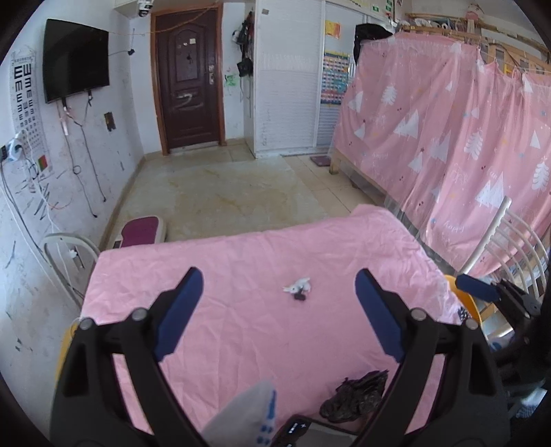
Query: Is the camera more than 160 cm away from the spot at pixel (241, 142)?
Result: Yep
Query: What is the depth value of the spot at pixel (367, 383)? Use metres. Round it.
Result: 0.15 m
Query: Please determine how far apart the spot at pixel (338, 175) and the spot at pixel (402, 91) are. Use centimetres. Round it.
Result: 114 cm
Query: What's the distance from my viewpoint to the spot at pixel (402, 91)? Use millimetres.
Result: 1173 mm
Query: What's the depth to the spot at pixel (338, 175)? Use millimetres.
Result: 2152 mm
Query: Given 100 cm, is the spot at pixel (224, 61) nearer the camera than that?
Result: Nope
